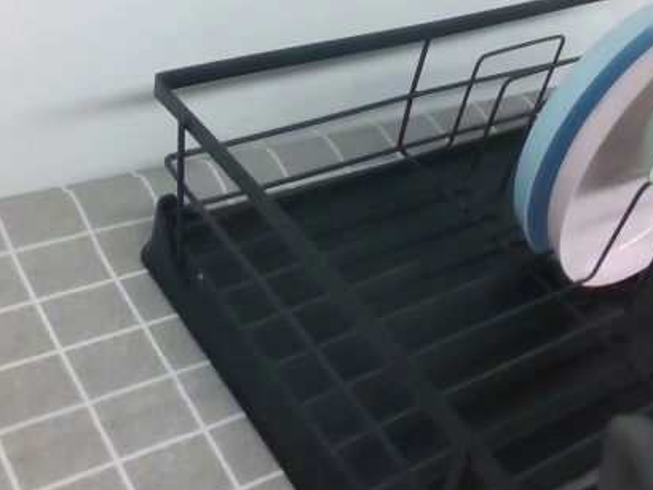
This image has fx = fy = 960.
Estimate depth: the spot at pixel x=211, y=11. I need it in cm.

56.4 cm

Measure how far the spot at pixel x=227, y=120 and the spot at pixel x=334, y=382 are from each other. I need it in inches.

8.1 in

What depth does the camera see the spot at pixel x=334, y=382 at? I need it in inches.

20.6 in

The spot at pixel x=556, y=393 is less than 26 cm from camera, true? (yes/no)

No

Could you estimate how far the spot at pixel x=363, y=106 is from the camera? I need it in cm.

69.1 cm

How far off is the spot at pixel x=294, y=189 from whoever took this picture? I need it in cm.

63.3 cm

